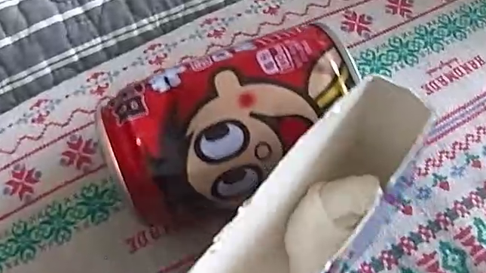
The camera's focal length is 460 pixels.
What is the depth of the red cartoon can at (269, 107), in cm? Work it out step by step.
Real size ≈ 8.2 cm
Endpoints: (118, 175), (354, 70)
Size in the image = √((354 - 118)² + (175 - 70)²) = 258 px
Distance from the camera = focal length · real size / size in the image = 460 · 8.2 / 258 = 14.6 cm
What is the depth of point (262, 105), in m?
0.142
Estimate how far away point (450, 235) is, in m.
0.157
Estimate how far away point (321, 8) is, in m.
0.218
